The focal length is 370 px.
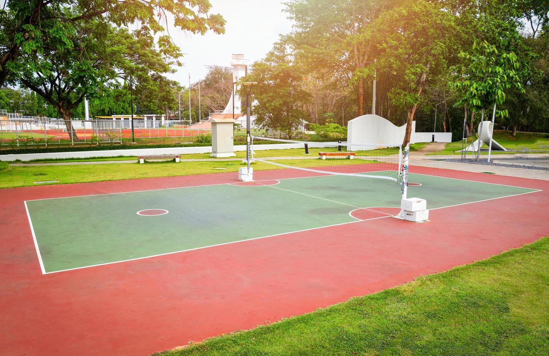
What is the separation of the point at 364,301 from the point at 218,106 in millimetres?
72517

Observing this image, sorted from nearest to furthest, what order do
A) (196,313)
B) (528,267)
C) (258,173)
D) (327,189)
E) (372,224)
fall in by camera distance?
(196,313), (528,267), (372,224), (327,189), (258,173)

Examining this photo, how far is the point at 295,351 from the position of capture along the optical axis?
4.03 metres

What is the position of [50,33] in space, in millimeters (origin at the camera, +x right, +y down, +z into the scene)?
(-10190, -6586, 16766)

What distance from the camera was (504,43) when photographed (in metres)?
27.1

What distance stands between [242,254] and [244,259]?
0.25 meters

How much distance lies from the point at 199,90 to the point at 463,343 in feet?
238

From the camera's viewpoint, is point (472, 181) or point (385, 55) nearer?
point (472, 181)

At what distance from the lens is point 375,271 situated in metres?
6.43

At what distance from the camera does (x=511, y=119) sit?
155 feet

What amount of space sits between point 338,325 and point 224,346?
1.41 meters

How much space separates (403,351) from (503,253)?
4.39 m

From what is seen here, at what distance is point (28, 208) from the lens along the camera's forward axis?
11.3 metres

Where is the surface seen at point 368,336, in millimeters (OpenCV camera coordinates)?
(1096, 1853, 4316)

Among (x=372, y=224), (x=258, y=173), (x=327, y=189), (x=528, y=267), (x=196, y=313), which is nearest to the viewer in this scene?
(x=196, y=313)

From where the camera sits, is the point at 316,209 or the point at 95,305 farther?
the point at 316,209

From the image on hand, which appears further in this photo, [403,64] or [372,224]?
[403,64]

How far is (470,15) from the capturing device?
27.9 meters

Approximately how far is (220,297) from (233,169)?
1550 cm

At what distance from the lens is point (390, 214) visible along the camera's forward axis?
34.3ft

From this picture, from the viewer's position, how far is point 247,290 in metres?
5.72

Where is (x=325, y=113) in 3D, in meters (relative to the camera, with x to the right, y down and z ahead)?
(8.50, -10.67, 61.34)

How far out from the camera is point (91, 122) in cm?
3003
